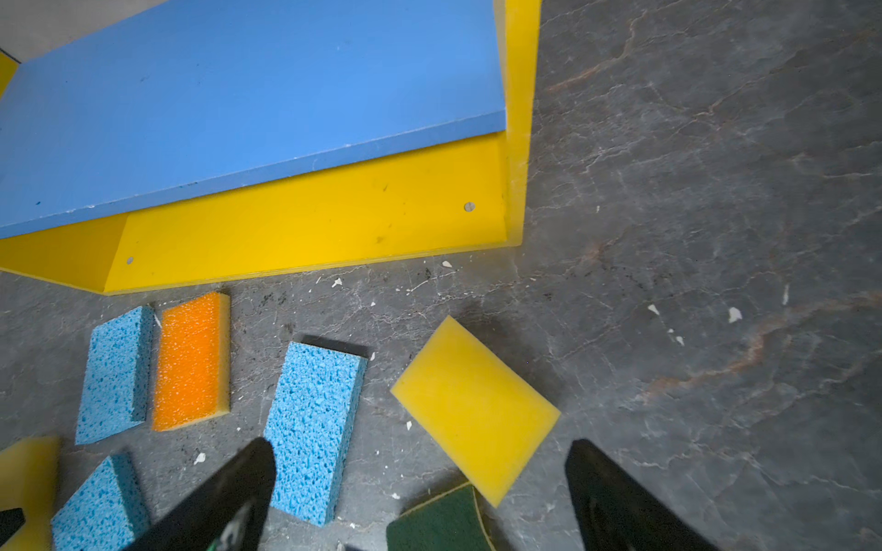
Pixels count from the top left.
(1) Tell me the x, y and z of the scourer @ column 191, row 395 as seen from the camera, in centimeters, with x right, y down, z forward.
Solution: (-21.6, 10.5, 29.0)
